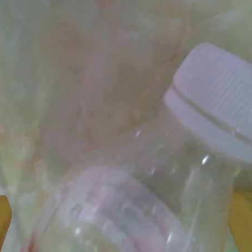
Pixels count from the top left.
The alignment correction needed for the white-capped bottle at pixel (172, 169) in the gripper's frame is 26 millimetres to the right and 9 millimetres up.
For the fingertips to be even with the white-capped bottle at pixel (172, 169), the arm must advance 12 millimetres.
